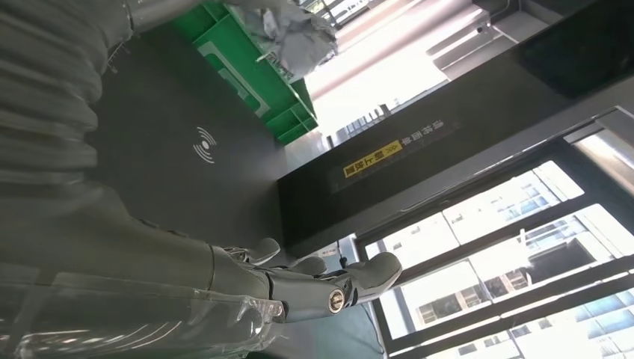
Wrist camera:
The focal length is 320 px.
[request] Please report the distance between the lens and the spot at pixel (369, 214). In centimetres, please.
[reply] Roughly 44.8 centimetres.
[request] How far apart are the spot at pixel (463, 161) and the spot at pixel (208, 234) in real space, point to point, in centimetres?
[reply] Roughly 32.6 centimetres.
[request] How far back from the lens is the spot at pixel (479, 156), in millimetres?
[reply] Roughly 416 millimetres.
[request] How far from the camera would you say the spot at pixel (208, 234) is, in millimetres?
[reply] Roughly 339 millimetres.
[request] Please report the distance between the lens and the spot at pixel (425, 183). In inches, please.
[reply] Roughly 17.0 inches.
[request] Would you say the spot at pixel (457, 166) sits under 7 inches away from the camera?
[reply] No.
